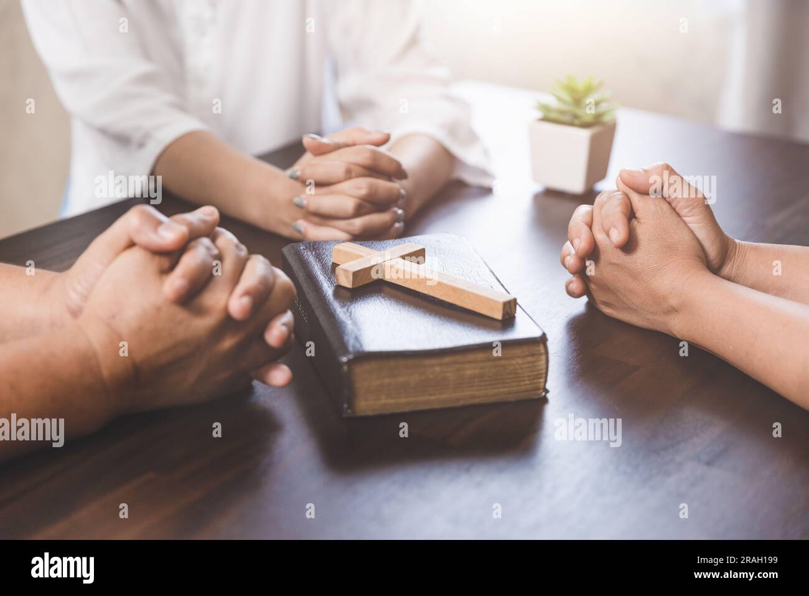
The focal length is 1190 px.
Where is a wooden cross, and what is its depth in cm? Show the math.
Location: (416, 278)
Edges: (332, 253), (516, 307)
Size in pixels = sqrt((516 - 332)**2 + (307 - 253)**2) = 192 px
Physical size ~ 11.8 cm
Depth = focal length * physical size / size in pixels = 1190 * 11.8 / 192 = 73.1 cm
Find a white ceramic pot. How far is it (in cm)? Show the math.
Location: (569, 155)
Edges: (531, 155), (609, 153)
Size in pixels = sqrt((609 - 531)**2 + (155 - 153)**2) = 78 px
Physical size ~ 7.0 cm
Depth = focal length * physical size / size in pixels = 1190 * 7.0 / 78 = 106.8 cm
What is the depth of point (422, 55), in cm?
128.6
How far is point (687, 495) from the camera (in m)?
0.627
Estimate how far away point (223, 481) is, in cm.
63.2
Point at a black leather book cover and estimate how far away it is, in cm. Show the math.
Location: (391, 309)
Edges: (294, 309), (525, 312)
Size in pixels = sqrt((525 - 294)**2 + (312 - 309)**2) = 231 px
Physical size ~ 13.6 cm
Depth = focal length * physical size / size in pixels = 1190 * 13.6 / 231 = 70.1 cm
